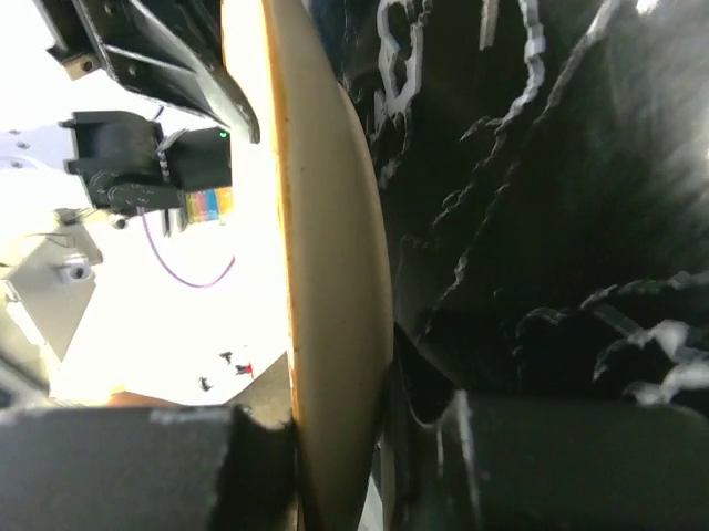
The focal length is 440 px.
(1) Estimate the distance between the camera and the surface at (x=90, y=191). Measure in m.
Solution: 0.390
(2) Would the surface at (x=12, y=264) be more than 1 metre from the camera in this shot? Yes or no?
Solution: No.
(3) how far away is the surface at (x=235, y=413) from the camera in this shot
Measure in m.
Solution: 0.038
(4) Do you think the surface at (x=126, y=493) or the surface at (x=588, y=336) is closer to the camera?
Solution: surface at (x=126, y=493)
